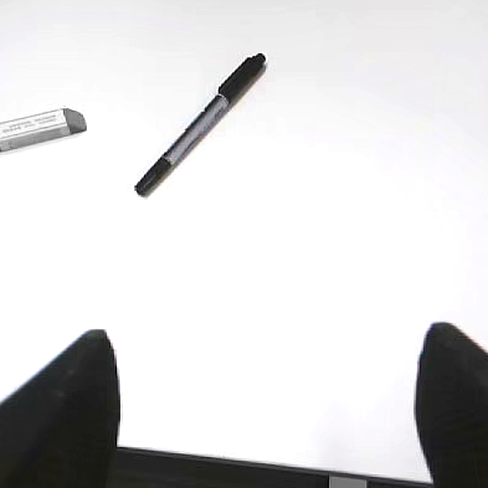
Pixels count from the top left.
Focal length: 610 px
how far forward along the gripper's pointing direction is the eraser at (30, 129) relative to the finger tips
289 mm

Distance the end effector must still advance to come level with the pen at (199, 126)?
297 mm

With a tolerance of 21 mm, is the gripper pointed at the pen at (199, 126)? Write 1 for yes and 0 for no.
0

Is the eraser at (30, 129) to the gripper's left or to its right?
Left

